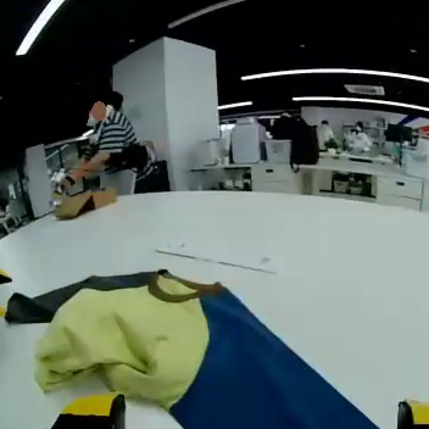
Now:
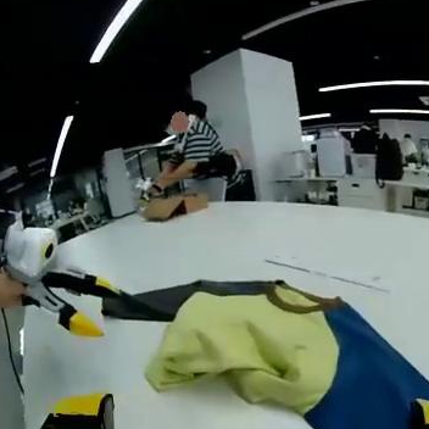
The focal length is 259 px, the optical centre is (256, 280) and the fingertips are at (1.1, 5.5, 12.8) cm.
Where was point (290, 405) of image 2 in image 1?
[155, 399]
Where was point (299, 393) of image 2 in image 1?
[162, 386]
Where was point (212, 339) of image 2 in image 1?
[77, 334]
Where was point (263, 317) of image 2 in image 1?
[135, 309]
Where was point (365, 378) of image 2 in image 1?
[234, 366]
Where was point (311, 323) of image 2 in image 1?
[185, 312]
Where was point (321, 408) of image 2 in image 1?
[185, 402]
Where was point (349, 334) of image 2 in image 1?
[223, 321]
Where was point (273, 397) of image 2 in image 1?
[139, 392]
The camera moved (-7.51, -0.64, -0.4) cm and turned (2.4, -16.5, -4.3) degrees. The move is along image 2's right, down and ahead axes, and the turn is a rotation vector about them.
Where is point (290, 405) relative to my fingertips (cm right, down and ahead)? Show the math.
Match in image 1: (155, 399)
Lens distortion: too large to triangulate
Depth by eye ≈ 23.6 cm
Right of the camera ≈ 3.4 cm
Down from the camera ≈ 12.5 cm
From the fingertips = (right, down, depth) - fingertips = (3.4, 12.5, 23.6) - (1.1, 5.5, 12.8) = (2.3, 7.0, 10.8) cm
Would the fingertips close on that exact spot? no
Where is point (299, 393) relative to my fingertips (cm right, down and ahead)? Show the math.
Match in image 1: (162, 386)
Lens distortion: too large to triangulate
Depth by eye ≈ 23.3 cm
Right of the camera ≈ 4.2 cm
Down from the camera ≈ 11.0 cm
From the fingertips = (right, down, depth) - fingertips = (4.2, 11.0, 23.3) - (1.1, 5.5, 12.8) = (3.1, 5.5, 10.5) cm
Would the fingertips close on that exact spot? no
